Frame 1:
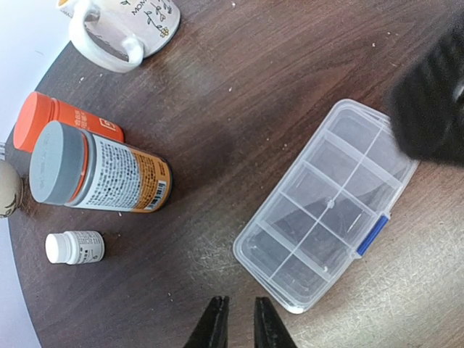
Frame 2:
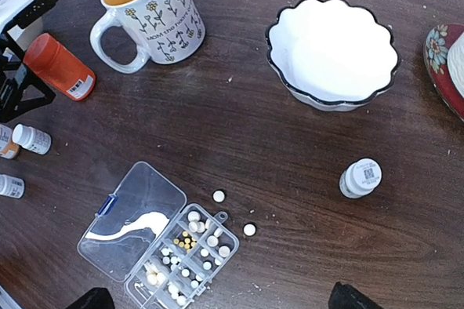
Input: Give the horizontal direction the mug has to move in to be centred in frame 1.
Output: right
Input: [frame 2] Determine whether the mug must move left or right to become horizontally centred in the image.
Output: right
